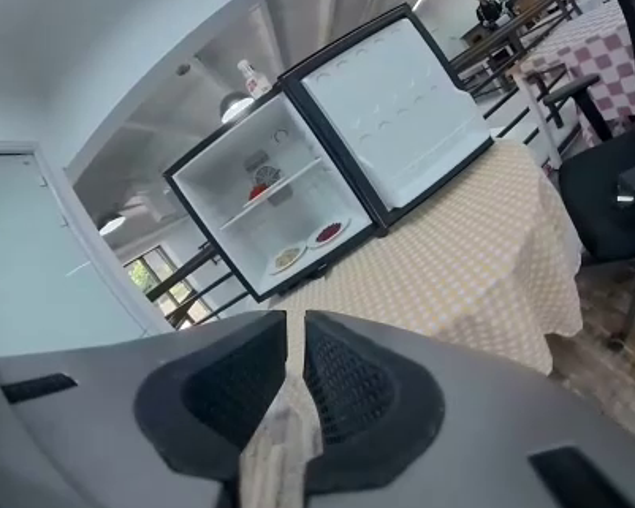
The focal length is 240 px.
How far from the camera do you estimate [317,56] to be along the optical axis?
0.44m

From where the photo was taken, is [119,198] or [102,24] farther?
[119,198]

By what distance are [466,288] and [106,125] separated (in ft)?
6.96

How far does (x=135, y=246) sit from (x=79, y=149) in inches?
126.36

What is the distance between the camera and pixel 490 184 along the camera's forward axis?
0.48m

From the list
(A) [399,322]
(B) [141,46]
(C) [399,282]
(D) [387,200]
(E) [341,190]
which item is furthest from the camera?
(B) [141,46]

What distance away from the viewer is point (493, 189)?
46.2 cm

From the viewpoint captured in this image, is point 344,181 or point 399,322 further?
point 344,181

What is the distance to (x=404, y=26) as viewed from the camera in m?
0.43

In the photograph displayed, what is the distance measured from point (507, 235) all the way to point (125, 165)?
177.45 inches

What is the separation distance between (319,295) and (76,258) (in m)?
1.76

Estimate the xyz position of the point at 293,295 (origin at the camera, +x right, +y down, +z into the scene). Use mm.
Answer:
(-69, 123, 722)

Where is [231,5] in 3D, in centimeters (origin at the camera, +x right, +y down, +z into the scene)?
(-51.9, -152.8, 93.2)

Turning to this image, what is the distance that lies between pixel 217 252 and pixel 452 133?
700 mm

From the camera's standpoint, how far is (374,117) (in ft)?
1.69

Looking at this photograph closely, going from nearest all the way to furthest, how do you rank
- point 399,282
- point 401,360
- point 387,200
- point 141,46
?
point 401,360 → point 399,282 → point 387,200 → point 141,46

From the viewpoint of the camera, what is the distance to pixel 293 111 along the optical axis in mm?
535

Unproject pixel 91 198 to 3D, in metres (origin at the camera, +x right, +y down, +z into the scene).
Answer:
(-3.529, -0.682, 2.755)

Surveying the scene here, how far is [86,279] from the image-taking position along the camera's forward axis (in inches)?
50.41

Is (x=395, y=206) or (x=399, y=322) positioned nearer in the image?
(x=399, y=322)

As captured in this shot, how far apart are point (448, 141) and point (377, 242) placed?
0.32m

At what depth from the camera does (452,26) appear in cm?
307.1

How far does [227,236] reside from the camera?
685 millimetres
